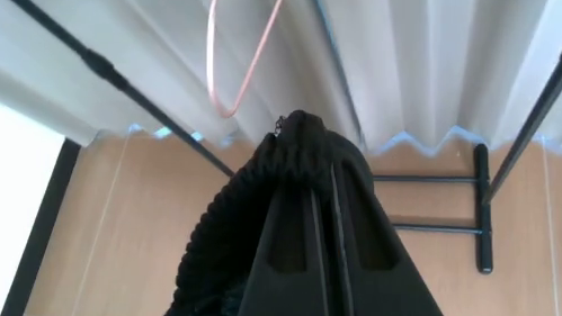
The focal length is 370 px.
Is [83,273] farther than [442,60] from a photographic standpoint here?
Yes

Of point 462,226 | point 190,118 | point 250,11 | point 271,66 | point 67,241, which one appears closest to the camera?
point 250,11

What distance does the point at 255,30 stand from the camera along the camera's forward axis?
33.36 inches

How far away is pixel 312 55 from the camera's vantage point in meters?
0.856

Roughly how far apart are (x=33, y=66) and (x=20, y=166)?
50.1cm

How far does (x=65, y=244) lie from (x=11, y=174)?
373 mm

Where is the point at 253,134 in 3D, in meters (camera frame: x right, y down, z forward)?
(-0.099, -0.088, 1.389)

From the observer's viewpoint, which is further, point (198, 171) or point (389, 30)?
point (198, 171)

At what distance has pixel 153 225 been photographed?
1.518m

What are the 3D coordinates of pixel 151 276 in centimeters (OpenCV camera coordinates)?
(-50.5, 46.4, 142.7)

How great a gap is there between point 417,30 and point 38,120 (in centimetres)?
149.1

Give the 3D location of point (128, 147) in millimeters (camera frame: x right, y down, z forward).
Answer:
(-711, -47, 1739)

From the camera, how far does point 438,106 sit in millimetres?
991

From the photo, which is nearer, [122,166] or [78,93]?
[78,93]

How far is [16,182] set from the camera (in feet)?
4.892

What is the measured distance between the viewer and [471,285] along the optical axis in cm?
105.4

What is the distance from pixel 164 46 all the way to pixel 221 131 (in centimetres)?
49.6

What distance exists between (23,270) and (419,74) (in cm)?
167.1

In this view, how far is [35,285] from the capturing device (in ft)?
5.229

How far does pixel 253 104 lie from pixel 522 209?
89.3cm

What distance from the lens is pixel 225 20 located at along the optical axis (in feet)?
2.599

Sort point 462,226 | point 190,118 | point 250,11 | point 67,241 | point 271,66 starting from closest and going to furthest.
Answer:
1. point 250,11
2. point 271,66
3. point 462,226
4. point 190,118
5. point 67,241

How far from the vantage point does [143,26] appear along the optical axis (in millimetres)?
957
